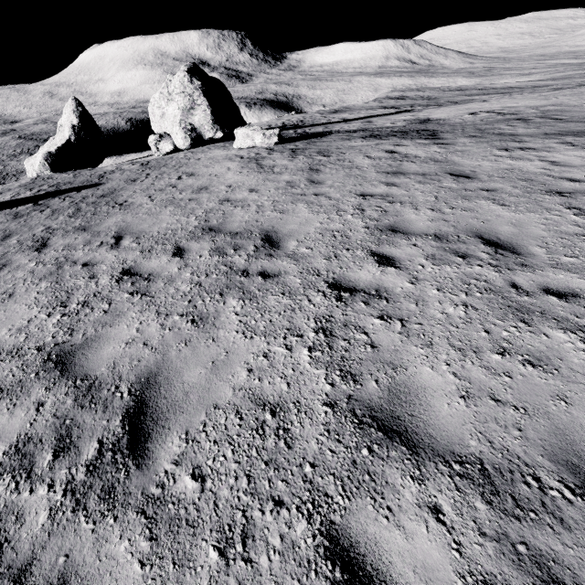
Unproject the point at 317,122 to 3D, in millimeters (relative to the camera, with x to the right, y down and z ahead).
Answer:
(3177, -21430, 36969)

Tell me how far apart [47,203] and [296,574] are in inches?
562

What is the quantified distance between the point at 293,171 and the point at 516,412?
10.0 meters

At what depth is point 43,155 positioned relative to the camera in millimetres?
24391

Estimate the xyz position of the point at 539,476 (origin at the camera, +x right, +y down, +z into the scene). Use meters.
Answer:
(1.91, 1.42, 2.26)

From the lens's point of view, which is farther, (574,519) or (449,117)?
(449,117)

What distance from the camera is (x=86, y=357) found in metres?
3.88

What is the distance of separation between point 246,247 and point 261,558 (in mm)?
4899

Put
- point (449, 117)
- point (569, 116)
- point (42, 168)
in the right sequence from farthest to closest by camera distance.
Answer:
1. point (42, 168)
2. point (449, 117)
3. point (569, 116)

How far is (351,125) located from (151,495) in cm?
2507

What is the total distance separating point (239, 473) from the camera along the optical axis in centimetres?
254

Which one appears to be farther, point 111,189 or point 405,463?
point 111,189

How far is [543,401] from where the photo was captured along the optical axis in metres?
2.73

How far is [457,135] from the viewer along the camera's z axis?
12.3 metres

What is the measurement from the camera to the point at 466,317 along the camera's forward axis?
3689mm

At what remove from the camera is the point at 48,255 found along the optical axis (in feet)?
22.7

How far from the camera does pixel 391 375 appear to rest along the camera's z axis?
10.3 ft

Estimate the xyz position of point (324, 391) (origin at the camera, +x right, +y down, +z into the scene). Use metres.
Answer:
(0.33, 1.04, 3.07)

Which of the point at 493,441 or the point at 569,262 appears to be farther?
the point at 569,262

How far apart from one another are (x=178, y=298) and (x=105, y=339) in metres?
1.15

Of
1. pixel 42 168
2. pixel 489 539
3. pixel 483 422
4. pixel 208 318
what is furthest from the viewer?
pixel 42 168

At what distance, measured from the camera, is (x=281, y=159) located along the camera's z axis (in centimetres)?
1286

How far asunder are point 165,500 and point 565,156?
1184 cm
